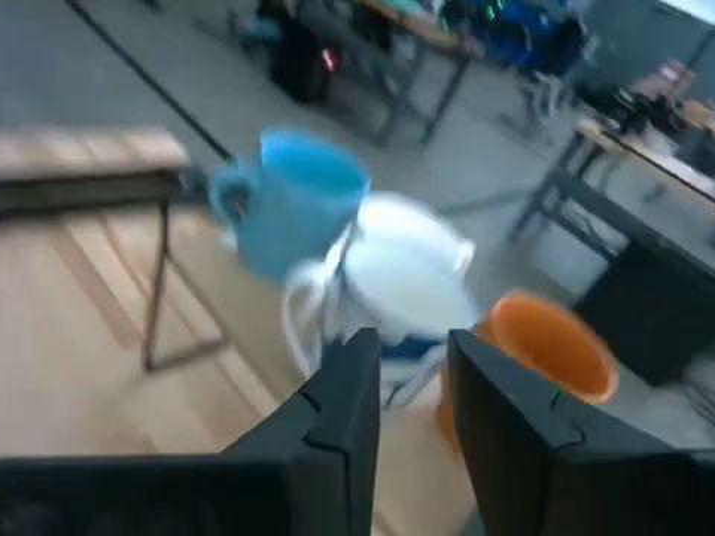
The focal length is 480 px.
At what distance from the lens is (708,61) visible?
12.411 feet

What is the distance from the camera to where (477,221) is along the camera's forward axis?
300.8cm

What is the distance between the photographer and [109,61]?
2.690 meters

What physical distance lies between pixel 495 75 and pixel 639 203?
90.92 inches

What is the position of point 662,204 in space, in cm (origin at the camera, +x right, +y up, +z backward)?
(201.6, 41.9, -310.9)

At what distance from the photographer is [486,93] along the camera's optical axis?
4844 millimetres

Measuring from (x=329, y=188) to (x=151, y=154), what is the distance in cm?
39.2

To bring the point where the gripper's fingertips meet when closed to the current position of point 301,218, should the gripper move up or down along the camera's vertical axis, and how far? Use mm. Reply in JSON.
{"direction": "up", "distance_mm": 53}

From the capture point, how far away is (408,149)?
3.458 m

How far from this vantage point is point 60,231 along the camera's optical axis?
1.721ft

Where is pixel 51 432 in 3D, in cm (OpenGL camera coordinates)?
(-22.9, -12.4, -37.3)

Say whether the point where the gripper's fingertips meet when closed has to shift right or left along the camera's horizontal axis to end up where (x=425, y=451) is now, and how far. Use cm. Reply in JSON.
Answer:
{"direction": "right", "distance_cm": 2.9}

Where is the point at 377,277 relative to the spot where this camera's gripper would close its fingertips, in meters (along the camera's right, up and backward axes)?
(-0.004, 0.012, -0.165)

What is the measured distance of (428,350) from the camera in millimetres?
258

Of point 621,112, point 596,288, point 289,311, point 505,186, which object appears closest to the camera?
point 289,311

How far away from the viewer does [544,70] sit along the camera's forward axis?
4207 millimetres

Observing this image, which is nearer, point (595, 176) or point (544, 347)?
point (544, 347)

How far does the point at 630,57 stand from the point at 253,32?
3.153m

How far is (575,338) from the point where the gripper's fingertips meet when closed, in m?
0.227

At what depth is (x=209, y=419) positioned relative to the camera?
43.1 centimetres

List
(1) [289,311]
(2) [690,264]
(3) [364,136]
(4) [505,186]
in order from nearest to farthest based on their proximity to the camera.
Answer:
(1) [289,311], (2) [690,264], (3) [364,136], (4) [505,186]

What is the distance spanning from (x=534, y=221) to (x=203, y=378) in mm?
3231

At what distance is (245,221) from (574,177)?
264.7cm

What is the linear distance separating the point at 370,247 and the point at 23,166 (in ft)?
1.551

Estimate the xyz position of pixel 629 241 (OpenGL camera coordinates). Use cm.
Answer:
(129.9, 12.5, -225.7)

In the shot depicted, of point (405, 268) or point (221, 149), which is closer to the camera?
point (405, 268)

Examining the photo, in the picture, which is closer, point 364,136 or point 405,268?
point 405,268
